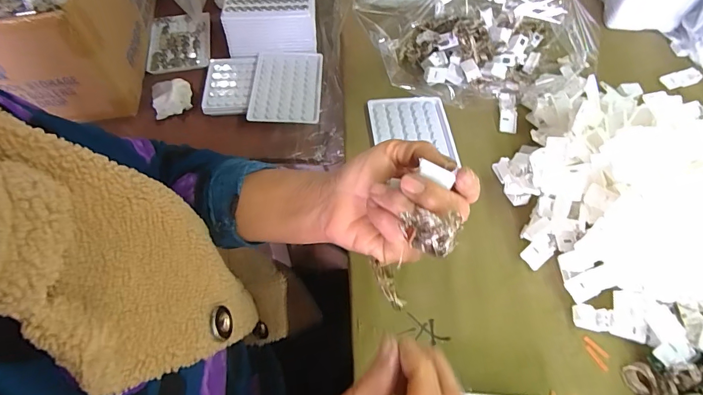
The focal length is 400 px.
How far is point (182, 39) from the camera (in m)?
0.627
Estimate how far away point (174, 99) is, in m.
0.541
